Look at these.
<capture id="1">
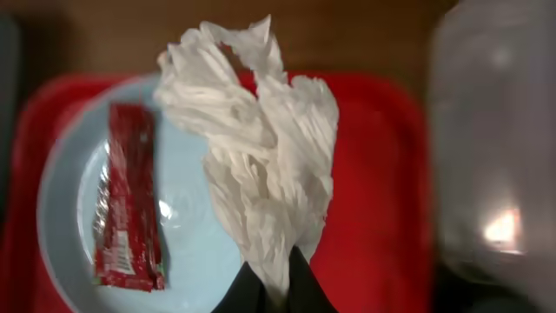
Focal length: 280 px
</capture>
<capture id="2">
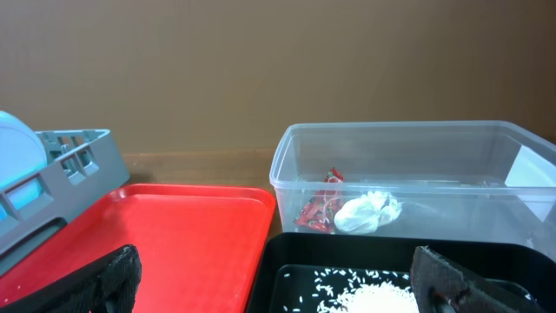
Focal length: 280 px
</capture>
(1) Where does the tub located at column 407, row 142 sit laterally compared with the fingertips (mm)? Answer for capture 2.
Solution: Right by 197 millimetres
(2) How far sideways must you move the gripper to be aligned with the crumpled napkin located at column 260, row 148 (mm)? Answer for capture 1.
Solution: Left by 5 millimetres
